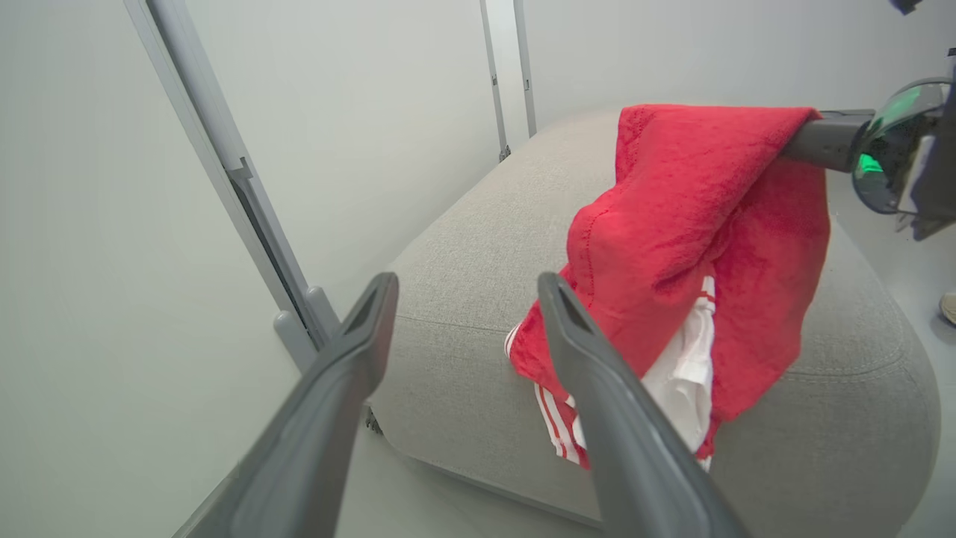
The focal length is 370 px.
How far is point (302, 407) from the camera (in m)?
0.065
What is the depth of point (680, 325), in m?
0.200
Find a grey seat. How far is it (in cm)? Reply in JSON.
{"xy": [824, 456], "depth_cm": 24.1}
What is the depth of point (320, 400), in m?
0.067
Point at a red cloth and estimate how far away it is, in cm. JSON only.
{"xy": [712, 208], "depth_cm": 18.7}
